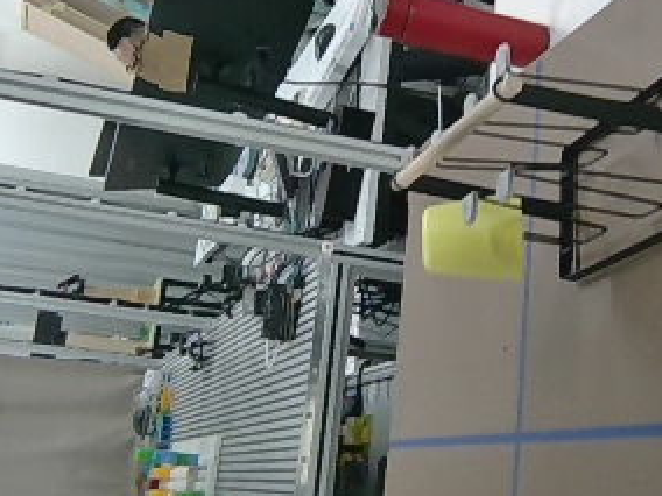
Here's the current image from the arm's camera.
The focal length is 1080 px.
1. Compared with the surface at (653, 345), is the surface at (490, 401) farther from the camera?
yes
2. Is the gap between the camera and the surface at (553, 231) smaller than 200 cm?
yes
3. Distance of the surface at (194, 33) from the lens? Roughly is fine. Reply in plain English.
About 220 cm from the camera.
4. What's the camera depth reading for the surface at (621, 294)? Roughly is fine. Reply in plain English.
Looks like 91 cm.
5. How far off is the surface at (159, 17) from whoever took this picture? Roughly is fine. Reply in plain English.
It's roughly 215 cm from the lens.
